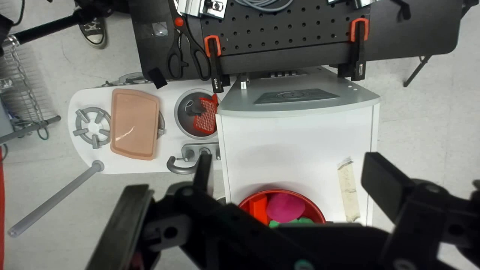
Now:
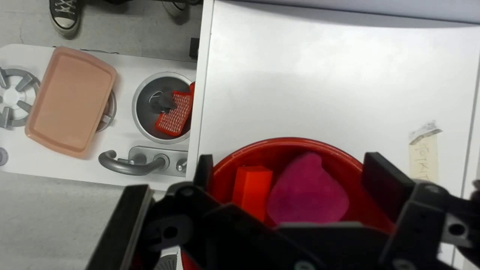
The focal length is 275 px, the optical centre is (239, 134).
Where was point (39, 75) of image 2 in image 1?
[106, 108]
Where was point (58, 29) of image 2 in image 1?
[92, 44]
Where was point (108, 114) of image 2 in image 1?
[161, 127]
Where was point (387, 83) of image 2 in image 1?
[322, 142]
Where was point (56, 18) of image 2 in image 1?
[88, 37]
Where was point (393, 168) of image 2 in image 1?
on the gripper
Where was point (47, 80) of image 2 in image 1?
[114, 113]
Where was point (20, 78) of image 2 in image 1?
[95, 113]
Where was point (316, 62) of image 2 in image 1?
[282, 137]
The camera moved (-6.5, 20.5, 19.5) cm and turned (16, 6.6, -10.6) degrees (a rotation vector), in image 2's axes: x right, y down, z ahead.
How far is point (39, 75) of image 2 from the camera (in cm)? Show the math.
In image 1: (106, 108)
Lens distortion: small
Without the rotation = (106, 108) rotated by (-16, -6.6, 10.6) degrees = (65, 157)
Disparity in y = 157 - 75 = 82 px
Pixels from centre = 157 - 134 = 23 px
Depth = (focal length * move down - pixels from centre * move ahead) / disparity = (275 * 20.5 - 23 * 19.5) / 82 = (5637.5 - 448.5) / 82 = 5189 / 82 = 63.3 cm
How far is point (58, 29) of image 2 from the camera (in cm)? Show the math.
In image 1: (92, 44)
Lens distortion: small
Without the rotation = (92, 44) rotated by (-16, -6.6, 10.6) degrees = (72, 92)
Disparity in y = 92 - 29 = 63 px
Pixels from centre = 92 - 134 = -42 px
Depth = (focal length * move down - pixels from centre * move ahead) / disparity = (275 * 20.5 - (-42) * 19.5) / 63 = (5637.5 - (-819)) / 63 = 6456.5 / 63 = 102.5 cm
